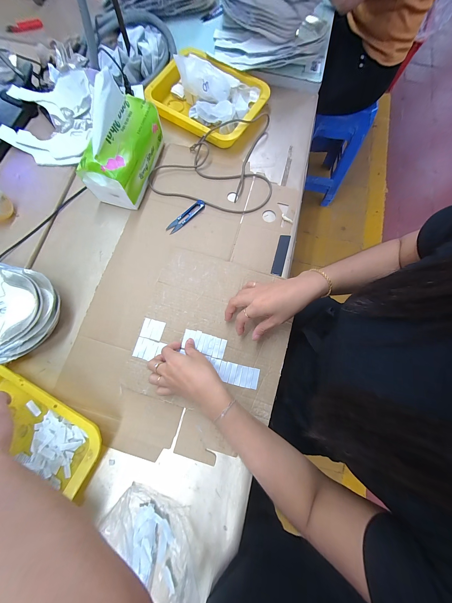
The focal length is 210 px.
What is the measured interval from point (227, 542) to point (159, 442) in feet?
0.60

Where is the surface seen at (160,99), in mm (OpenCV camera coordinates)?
(-166, -510, 541)

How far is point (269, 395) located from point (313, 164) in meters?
1.48

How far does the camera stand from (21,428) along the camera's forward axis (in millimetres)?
376

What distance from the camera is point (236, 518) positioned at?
0.35 metres

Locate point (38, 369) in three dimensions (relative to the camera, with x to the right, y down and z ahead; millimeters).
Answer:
(-352, 127, 403)

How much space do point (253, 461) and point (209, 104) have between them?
687 mm

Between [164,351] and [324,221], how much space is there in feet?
4.22

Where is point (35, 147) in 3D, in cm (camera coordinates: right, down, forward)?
(-44.1, -35.6, 49.6)

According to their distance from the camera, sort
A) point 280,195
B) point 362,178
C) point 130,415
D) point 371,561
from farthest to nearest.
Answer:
1. point 362,178
2. point 280,195
3. point 130,415
4. point 371,561

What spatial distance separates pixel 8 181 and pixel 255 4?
674 millimetres

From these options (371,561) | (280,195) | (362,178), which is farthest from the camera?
(362,178)

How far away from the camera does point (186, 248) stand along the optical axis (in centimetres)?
45.3

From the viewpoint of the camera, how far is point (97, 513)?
34.8 cm

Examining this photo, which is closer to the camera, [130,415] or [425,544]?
[425,544]

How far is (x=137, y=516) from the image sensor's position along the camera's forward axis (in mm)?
346

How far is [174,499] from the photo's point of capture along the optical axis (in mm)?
355

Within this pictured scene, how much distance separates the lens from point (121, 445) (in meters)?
0.37

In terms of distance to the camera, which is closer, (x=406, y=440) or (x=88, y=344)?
(x=406, y=440)

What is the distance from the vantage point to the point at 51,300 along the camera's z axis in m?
0.40

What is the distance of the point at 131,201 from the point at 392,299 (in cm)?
47.6

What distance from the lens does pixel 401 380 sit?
0.19 m
